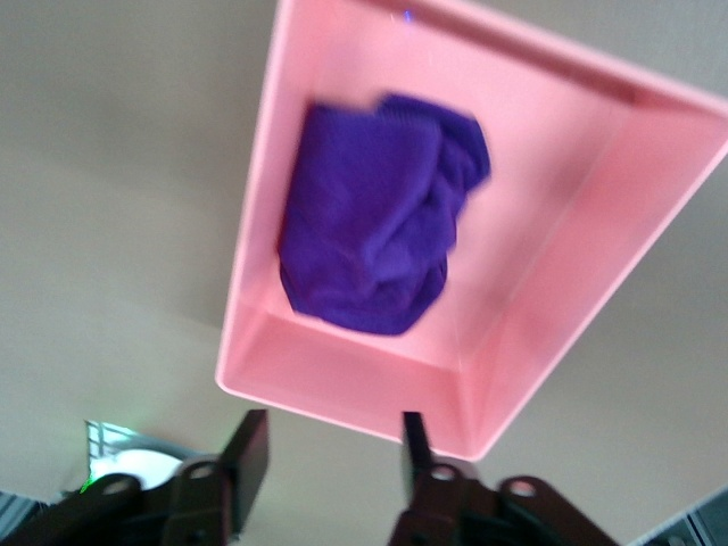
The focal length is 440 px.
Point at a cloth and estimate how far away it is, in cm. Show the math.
Location: (375, 239)
Endpoints: (290, 193), (456, 230)
Span in pixels = √((456 − 290)² + (230 − 193)²) = 170 px
True span ≈ 14.2 cm
Depth = focal length × true span ÷ span in pixels = 440 × 14.2 ÷ 170 = 36.8 cm
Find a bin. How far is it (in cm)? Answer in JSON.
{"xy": [342, 388], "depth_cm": 42.3}
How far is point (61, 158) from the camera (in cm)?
38.2
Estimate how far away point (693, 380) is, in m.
0.448
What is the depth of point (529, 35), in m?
0.280
